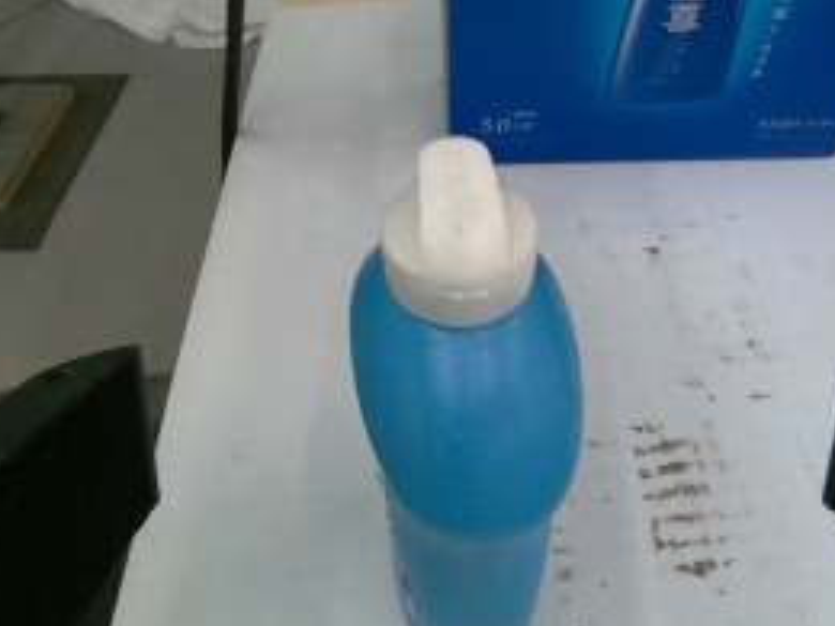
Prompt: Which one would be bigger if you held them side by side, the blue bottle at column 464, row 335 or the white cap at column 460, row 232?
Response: blue bottle

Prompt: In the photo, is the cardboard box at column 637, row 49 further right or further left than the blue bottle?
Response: right

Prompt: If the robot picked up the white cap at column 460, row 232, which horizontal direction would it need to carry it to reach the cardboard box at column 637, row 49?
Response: right

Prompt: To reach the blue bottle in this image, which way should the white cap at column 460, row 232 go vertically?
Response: down

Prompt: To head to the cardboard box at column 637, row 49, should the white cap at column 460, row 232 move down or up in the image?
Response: up

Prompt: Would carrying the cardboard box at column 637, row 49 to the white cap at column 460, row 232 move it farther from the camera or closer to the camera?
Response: closer

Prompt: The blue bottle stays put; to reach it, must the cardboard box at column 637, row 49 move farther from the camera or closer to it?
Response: closer

